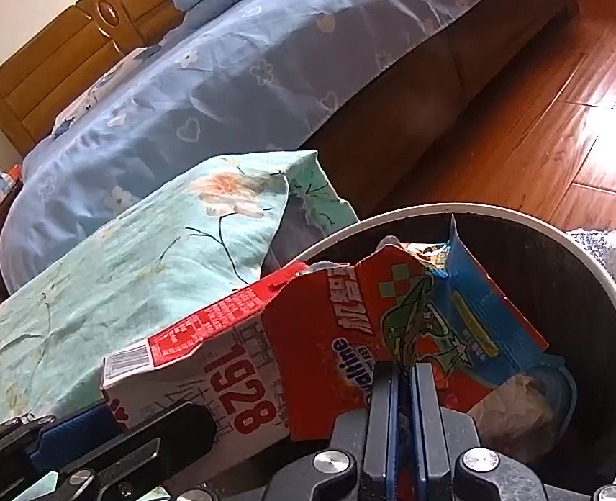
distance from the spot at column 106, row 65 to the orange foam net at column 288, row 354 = can't see any orange foam net
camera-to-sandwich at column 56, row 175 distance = not in frame
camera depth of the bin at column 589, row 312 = 0.158 meters
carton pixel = column 214, row 385
